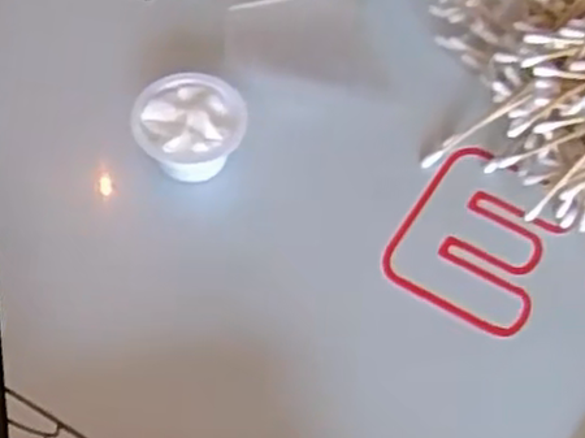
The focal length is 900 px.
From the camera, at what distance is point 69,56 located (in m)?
0.500

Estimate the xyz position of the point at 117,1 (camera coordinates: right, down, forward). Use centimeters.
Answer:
(-9.9, -12.3, 51.4)

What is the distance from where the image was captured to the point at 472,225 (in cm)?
43.5

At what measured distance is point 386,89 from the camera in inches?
18.55

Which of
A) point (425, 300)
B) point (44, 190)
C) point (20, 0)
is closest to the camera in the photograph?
point (425, 300)

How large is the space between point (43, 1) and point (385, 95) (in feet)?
0.678

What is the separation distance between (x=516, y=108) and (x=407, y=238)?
0.280 feet

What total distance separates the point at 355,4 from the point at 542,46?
121mm

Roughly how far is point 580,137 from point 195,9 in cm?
21.7

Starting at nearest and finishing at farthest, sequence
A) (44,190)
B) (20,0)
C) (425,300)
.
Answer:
(425,300), (44,190), (20,0)

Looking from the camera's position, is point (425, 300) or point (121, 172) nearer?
point (425, 300)

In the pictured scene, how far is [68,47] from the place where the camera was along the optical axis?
0.502 metres

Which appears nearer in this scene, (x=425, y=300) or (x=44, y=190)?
(x=425, y=300)

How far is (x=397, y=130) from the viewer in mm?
456

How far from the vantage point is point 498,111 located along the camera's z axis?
453 millimetres

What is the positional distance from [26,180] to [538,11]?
27.5 centimetres

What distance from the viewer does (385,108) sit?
463 mm

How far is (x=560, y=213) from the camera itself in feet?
1.420

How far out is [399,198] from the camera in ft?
1.447

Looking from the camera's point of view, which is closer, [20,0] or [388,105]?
[388,105]

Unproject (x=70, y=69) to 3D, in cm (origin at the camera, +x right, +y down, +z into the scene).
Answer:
(-12.2, -8.2, 49.6)

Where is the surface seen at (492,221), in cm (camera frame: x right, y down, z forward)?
(9.4, 0.2, 43.6)

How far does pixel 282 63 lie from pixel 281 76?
0.035 ft
